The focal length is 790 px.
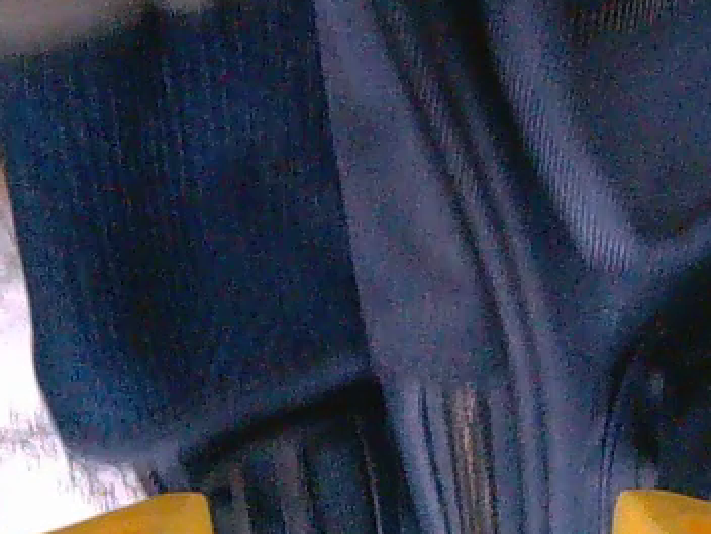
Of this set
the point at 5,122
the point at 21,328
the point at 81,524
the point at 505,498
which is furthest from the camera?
the point at 21,328

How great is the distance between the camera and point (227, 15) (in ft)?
0.354

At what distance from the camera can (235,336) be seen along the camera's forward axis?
0.123m

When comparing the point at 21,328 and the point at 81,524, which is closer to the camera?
the point at 81,524

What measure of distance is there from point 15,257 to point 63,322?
0.055 meters

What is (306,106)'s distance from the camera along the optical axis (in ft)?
0.372

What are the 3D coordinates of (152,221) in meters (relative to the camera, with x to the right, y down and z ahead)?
(-0.029, -0.007, 0.114)

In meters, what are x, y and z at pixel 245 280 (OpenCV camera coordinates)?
(-0.017, 0.002, 0.121)

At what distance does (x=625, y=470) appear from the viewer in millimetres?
137

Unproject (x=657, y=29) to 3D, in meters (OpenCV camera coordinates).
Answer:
(0.044, -0.034, 0.110)

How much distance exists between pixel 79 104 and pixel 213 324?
0.037m

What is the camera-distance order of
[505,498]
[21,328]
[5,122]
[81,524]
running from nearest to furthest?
[81,524]
[5,122]
[505,498]
[21,328]

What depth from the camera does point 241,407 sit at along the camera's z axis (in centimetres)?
12.7

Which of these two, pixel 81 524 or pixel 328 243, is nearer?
pixel 81 524

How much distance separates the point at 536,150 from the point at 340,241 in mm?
33

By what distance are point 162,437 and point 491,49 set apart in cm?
7.5

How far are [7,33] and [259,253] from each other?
0.148ft

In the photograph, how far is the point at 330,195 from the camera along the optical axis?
0.119 meters

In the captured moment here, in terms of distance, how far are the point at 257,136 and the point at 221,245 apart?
0.056 ft

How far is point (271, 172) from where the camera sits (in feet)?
0.383

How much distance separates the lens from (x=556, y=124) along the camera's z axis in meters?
0.106

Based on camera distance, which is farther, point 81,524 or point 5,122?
point 5,122

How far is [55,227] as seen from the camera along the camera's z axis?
111 millimetres
